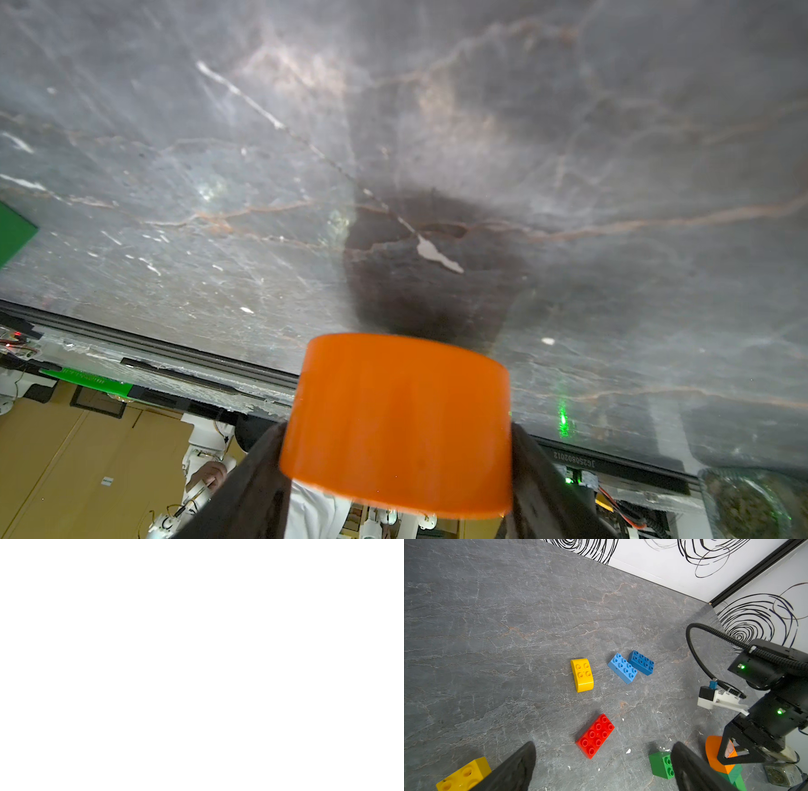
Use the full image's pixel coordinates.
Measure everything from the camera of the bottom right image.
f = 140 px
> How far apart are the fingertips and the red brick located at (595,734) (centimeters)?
approx 15.2 cm
